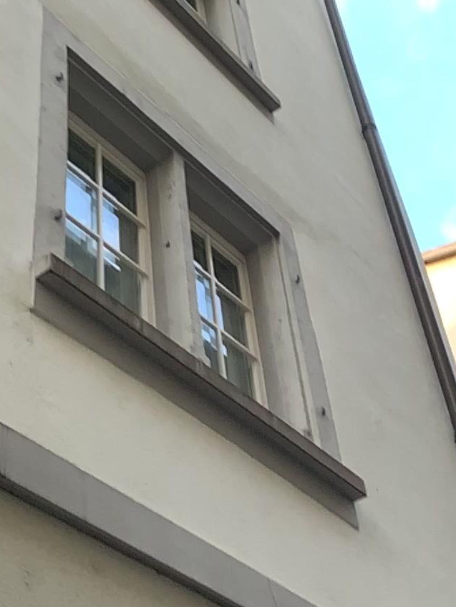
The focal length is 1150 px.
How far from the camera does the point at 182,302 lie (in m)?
4.91

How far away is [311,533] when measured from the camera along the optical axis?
4352 millimetres

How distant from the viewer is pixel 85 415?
356 centimetres

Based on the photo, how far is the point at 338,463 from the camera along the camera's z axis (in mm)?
4771

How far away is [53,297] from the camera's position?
146 inches

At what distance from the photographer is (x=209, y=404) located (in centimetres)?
420
